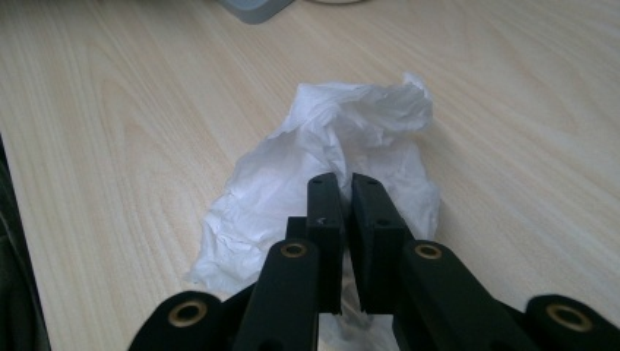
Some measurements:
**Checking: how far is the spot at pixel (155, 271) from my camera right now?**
5.5 inches.

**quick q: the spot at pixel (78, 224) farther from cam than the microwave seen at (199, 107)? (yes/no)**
Can't see any microwave.

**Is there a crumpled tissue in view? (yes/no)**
Yes.

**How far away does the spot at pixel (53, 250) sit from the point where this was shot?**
6.0 inches.

